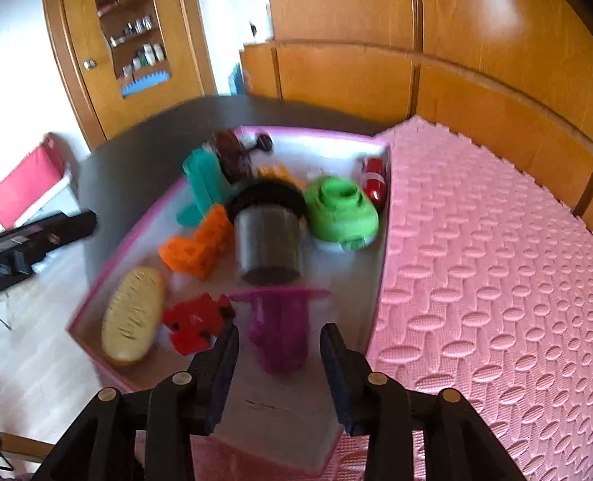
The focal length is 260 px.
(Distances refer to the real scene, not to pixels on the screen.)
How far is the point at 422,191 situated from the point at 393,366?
0.631 ft

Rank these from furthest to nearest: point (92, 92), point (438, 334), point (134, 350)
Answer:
point (92, 92), point (438, 334), point (134, 350)

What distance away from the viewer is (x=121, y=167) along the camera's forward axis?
446 millimetres

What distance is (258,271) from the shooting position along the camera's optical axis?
15.0 cm

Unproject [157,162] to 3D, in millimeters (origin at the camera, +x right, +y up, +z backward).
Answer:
(-258, 153, -421)

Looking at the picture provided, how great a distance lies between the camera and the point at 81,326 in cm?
13.1

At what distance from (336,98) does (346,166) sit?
36.2 centimetres

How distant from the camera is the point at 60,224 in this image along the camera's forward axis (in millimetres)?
102

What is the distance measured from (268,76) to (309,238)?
0.647m

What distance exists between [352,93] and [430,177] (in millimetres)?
338

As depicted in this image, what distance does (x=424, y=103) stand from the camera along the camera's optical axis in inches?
15.59

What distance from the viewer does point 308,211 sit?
0.184 m

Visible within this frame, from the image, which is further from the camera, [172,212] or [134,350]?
[172,212]

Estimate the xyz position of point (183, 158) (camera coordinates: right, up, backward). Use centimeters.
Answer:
(-19.8, 15.1, -41.2)

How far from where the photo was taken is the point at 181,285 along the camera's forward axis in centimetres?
17.8

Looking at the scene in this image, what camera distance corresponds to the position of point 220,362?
8.2 cm

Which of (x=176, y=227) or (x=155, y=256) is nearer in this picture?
(x=155, y=256)
